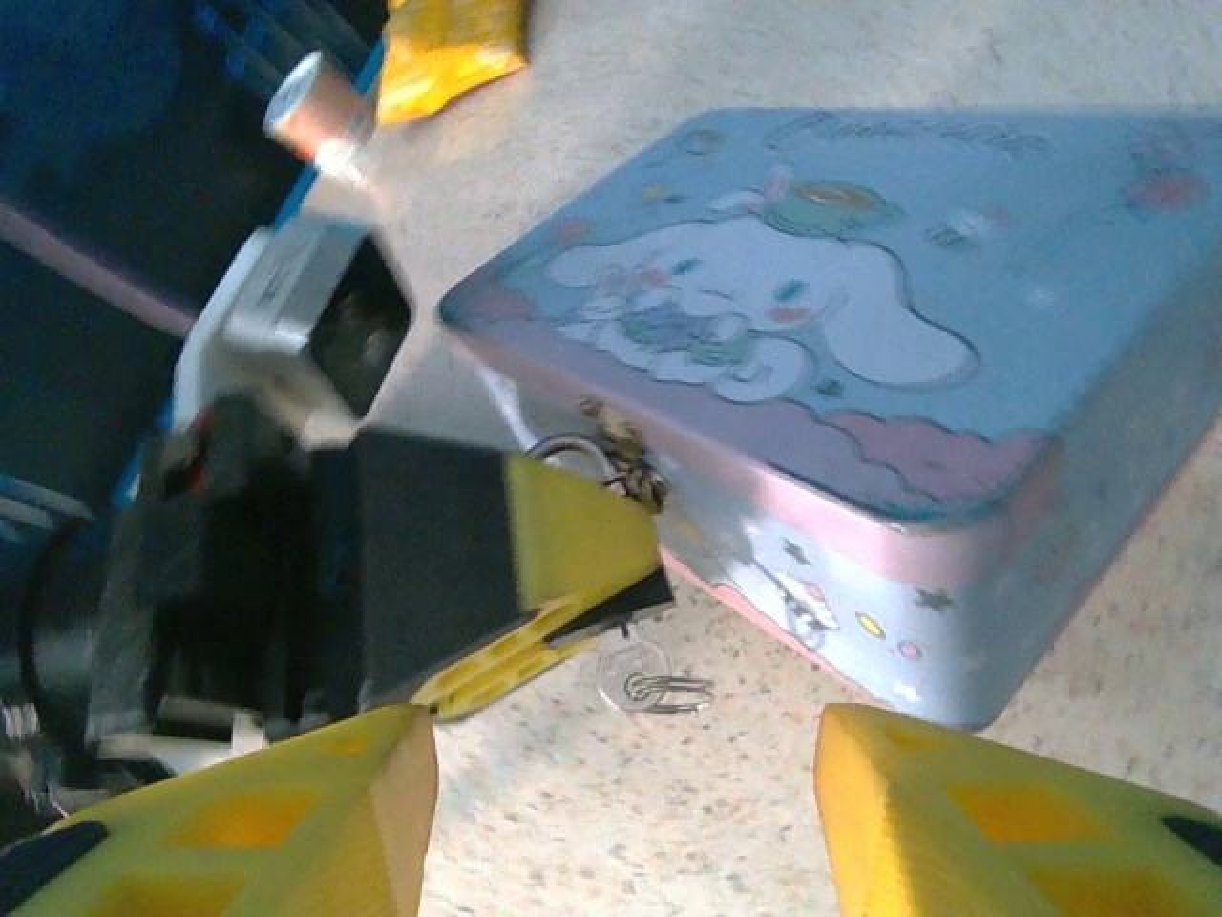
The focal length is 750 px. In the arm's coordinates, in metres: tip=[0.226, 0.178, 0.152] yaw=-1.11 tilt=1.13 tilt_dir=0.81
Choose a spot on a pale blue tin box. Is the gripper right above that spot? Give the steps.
Pale blue tin box: pixel (905, 344)
Going straight down, the gripper lands at: (949, 833)
Offset right in the image ~ 0.037 m, after correcting for the viewing angle (in raw pixels, the point is left of the landing spot)
Offset up in the image ~ 0.074 m
Image right, in the arm's axes = (cos(yaw), sin(yaw)) = (cos(-1.11), sin(-1.11)) = (0.445, -0.896)
Image up, in the arm's axes = (-sin(yaw), cos(yaw)) = (0.896, 0.445)
Move = offset right * image right + offset up * image up = 0.037 * (0.445, -0.896) + 0.074 * (0.896, 0.445) = (0.083, 0.000) m
New position = tip + move = (0.226, 0.178) + (0.083, 0.000) = (0.309, 0.178) m
Distance to move = sqrt(0.083**2 + 0.000**2) = 0.083 m
Lined up (within 0.02 m)? 0.083 >= 0.02, so no
